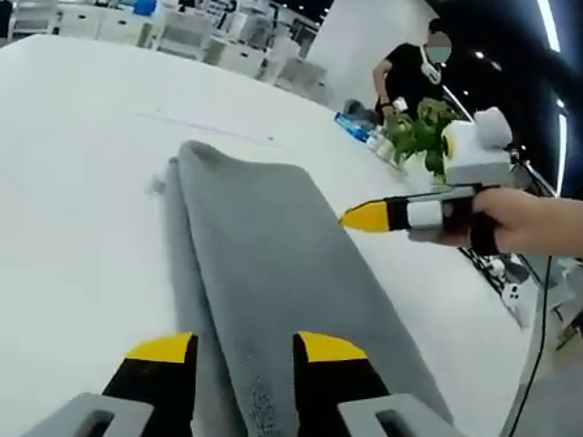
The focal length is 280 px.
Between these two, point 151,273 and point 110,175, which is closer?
point 151,273

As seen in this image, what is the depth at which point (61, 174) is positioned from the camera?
183 mm

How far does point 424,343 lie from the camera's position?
258mm

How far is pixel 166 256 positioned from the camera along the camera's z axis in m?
0.189

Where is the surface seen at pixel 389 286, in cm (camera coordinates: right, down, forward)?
(11.8, 8.0, 30.8)

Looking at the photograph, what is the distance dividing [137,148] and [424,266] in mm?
441

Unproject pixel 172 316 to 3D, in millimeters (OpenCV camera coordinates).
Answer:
(-74, 63, 157)

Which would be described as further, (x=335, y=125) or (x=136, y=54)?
(x=335, y=125)

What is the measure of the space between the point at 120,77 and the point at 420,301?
2.085 ft

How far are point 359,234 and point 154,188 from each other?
26.4 cm

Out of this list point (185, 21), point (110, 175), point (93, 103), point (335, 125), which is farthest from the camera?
point (185, 21)

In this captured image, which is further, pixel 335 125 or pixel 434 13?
pixel 434 13

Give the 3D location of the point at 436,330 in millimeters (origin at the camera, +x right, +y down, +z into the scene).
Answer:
(183, 138, 288)

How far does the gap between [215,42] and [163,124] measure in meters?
2.399

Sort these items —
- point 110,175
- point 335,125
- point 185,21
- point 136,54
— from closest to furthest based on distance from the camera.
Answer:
point 110,175 < point 136,54 < point 335,125 < point 185,21

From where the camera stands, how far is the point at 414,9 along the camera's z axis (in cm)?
253.6

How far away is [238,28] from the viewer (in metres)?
2.931

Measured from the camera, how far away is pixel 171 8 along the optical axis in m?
2.037

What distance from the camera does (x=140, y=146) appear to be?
0.904 ft

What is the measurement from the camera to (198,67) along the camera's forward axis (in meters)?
0.746

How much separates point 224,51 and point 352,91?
4.871 ft

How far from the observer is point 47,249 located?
5.18 inches

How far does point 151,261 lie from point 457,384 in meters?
0.337
